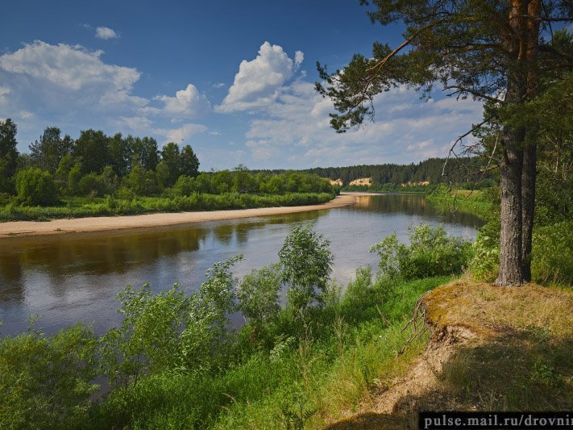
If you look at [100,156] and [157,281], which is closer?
[157,281]

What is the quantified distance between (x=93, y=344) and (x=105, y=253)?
72.7 feet

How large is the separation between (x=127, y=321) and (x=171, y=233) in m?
30.9

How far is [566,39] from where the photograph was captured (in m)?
7.52

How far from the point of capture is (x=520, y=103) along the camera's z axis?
6.14 m

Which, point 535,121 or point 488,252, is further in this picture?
point 488,252

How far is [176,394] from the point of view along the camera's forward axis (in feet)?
24.4

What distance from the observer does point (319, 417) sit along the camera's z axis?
451 cm

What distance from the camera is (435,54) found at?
22.8 ft

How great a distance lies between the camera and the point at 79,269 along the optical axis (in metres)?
22.3

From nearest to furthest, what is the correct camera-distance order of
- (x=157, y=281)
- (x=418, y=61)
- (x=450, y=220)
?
1. (x=418, y=61)
2. (x=157, y=281)
3. (x=450, y=220)

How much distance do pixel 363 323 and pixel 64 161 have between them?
255 ft

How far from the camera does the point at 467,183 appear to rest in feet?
25.4

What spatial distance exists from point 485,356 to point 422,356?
1132 millimetres

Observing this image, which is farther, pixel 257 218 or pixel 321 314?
pixel 257 218

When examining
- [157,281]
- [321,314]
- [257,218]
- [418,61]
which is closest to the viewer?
[418,61]

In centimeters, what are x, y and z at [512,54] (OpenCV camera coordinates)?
(485, -343, 679)

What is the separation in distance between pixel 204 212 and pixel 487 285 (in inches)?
2328

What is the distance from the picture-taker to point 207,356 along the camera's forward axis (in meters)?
9.04

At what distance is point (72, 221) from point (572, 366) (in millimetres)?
52347

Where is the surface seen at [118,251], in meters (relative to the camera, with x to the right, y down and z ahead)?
(-14.34, 3.11, 28.34)

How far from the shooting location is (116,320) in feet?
44.2

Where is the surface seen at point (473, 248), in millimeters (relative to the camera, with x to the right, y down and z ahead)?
(6692, 1182, 11386)
